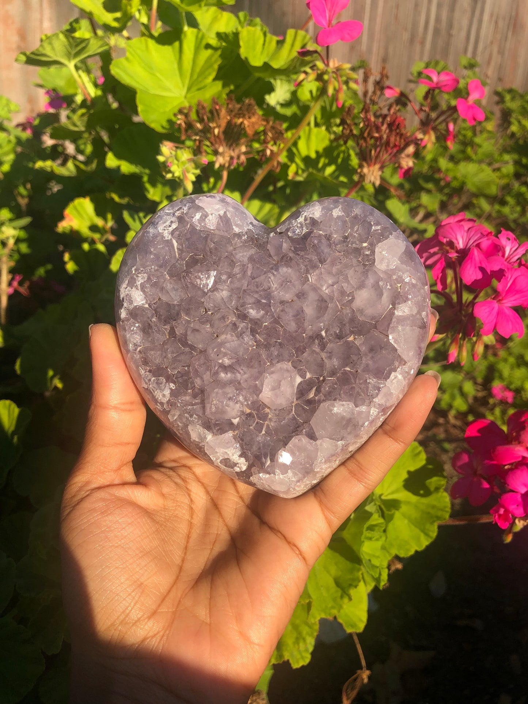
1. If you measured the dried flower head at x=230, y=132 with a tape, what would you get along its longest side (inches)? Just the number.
2.4
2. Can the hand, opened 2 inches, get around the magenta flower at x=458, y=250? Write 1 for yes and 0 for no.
1
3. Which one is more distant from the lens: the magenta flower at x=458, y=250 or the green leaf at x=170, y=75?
green leaf
